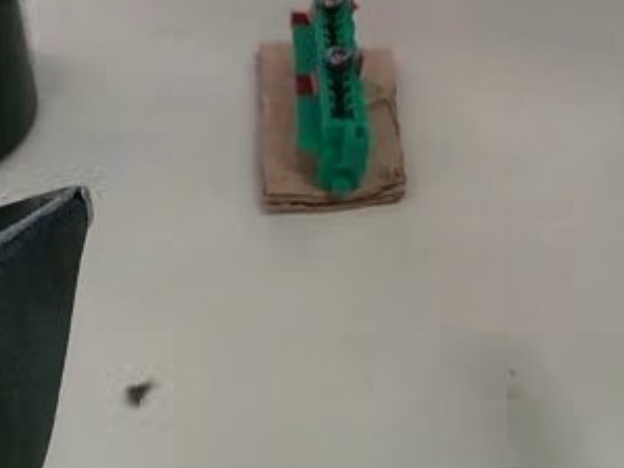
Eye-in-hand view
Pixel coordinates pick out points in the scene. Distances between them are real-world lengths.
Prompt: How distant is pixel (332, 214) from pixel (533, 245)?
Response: Just about 37mm.

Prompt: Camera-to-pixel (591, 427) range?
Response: Pixel (591, 427) sits about 126mm away.

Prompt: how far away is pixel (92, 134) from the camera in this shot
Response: Looks like 163mm.

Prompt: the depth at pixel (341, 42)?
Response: The depth is 165mm.

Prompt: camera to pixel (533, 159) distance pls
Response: 167mm, roughly.

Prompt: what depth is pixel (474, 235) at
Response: Looks like 152mm.

